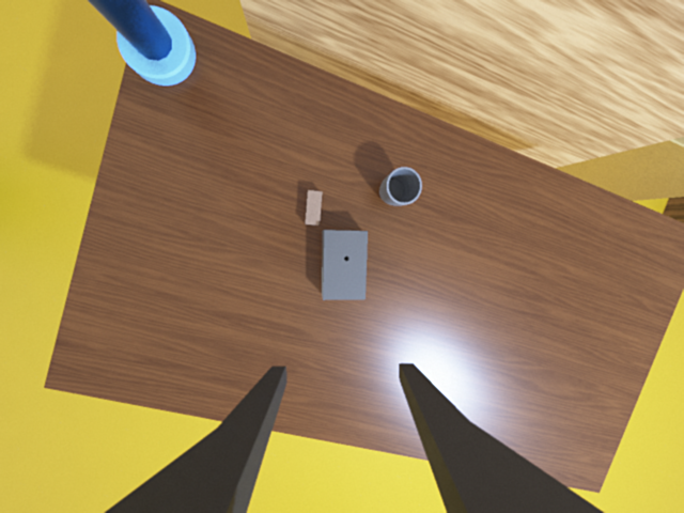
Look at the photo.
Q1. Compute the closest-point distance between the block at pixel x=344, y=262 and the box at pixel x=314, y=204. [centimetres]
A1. 0.9 cm

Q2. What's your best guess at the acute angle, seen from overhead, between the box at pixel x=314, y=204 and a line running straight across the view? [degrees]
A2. 85°

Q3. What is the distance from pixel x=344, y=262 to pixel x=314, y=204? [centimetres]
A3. 9.8 cm

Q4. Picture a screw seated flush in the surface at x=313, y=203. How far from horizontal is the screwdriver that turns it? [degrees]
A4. 90°

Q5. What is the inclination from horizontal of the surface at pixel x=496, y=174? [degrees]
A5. 0°

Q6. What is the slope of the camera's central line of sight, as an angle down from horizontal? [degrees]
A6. 80°

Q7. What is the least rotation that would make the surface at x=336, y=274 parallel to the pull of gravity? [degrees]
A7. 90°

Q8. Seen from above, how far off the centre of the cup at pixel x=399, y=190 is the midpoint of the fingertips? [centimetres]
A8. 17.3 cm

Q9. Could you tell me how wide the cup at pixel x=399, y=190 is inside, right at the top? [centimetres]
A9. 4.7 cm

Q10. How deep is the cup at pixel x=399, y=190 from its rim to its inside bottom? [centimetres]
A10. 5.3 cm

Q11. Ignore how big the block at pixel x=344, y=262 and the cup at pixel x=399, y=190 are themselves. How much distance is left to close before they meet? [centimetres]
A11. 5.4 cm

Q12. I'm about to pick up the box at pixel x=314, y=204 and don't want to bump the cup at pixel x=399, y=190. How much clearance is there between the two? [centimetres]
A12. 9.0 cm

